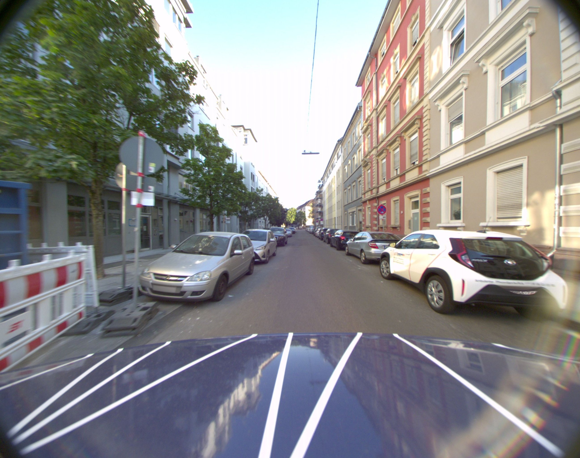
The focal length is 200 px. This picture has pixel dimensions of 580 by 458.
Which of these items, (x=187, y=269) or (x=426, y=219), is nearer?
(x=187, y=269)

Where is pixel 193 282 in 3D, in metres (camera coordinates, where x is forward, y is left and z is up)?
(3.88, 1.86, -0.97)

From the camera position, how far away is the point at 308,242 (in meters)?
22.5

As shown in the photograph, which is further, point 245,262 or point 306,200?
point 306,200

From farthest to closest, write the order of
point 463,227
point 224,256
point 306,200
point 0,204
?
point 306,200 → point 463,227 → point 224,256 → point 0,204

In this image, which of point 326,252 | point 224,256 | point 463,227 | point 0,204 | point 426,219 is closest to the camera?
point 0,204

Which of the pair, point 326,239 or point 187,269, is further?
point 326,239

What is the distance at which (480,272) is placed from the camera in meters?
3.23

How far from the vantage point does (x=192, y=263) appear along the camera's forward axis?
4527mm

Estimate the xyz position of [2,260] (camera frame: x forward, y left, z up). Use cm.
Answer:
(277, 392, -40)

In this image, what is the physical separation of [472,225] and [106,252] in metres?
17.0

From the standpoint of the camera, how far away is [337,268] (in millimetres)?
8183

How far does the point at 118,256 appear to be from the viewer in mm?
4173

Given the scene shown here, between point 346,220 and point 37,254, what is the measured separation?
31184 millimetres

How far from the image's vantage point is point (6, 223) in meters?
2.72

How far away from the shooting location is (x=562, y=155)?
516 cm

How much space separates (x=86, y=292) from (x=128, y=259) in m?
0.89

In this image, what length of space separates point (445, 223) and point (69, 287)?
41.5 ft

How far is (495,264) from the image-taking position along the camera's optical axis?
3240 mm

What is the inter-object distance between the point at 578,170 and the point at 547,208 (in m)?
1.21

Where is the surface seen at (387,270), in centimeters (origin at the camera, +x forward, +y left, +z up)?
(583, -277, -113)

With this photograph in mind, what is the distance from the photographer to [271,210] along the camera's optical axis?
34540mm

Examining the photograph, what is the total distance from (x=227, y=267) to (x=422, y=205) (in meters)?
11.4
